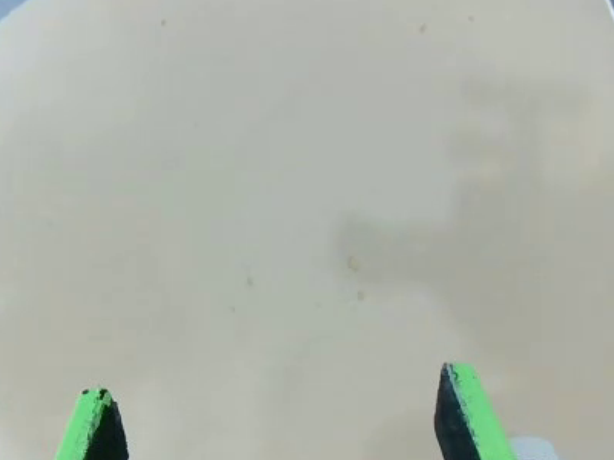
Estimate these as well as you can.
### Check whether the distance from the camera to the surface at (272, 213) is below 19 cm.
No.

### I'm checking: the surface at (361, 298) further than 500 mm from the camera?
No.

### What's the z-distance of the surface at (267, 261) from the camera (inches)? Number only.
15.5

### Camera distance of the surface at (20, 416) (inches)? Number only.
19.1

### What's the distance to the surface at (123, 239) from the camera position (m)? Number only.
0.427

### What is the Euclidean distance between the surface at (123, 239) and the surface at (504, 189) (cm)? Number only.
28.7

